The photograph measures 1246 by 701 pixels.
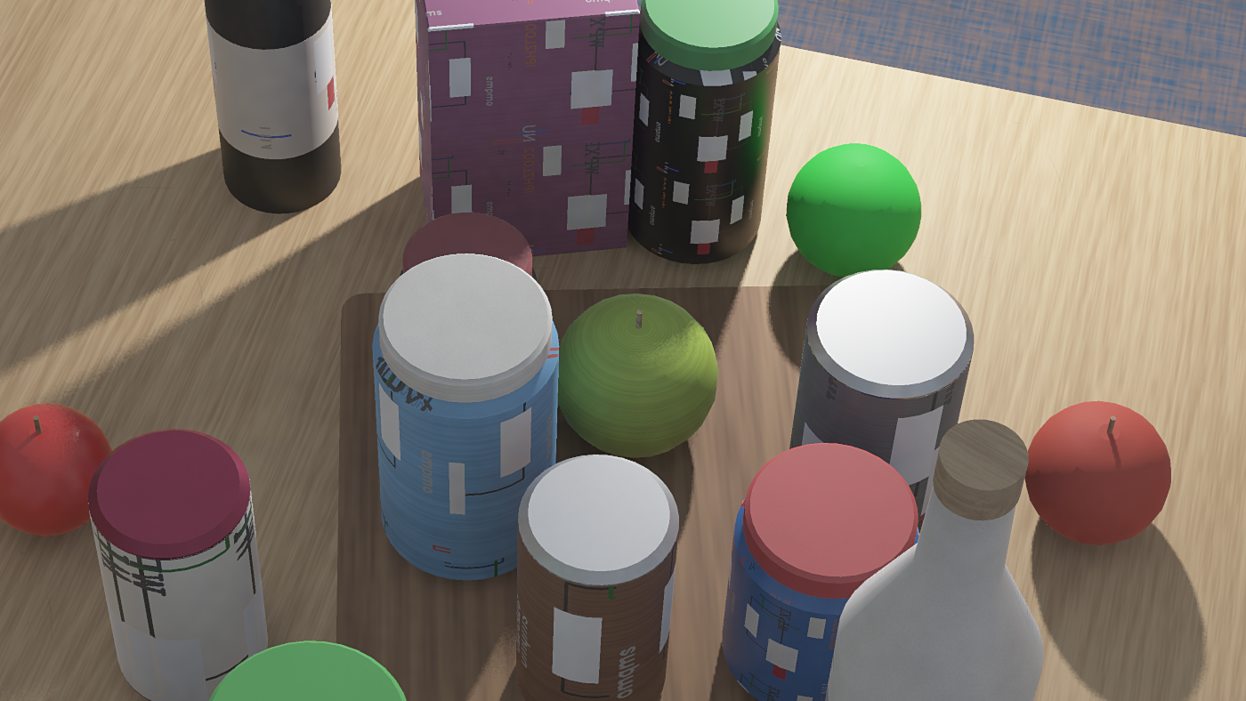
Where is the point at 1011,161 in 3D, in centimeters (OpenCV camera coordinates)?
(20.2, -9.9, 141.6)

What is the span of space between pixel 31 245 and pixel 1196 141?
0.604 m

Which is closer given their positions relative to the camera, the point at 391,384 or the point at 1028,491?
the point at 391,384

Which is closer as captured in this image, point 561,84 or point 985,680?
point 985,680

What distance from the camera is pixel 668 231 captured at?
1.339m

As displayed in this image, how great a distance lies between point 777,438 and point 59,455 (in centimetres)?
33.5

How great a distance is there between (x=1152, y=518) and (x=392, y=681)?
38.9 cm

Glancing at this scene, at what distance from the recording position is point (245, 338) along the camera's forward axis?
1.321 metres

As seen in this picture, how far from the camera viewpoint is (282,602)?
1.223m

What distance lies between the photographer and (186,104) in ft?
4.658

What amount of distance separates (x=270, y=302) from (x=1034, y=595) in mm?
397

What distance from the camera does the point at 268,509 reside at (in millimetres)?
1256

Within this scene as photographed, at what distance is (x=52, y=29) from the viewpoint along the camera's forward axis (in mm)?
1452

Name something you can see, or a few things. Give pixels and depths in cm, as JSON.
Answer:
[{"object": "can", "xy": [594, 582], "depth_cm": 109.1}]

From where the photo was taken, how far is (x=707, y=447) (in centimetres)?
128.7

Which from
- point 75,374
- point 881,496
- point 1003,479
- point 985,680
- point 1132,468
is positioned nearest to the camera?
point 1003,479

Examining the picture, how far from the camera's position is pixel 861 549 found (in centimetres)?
112.2

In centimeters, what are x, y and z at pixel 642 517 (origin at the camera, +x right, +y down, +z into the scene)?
(0.8, 6.8, 110.9)
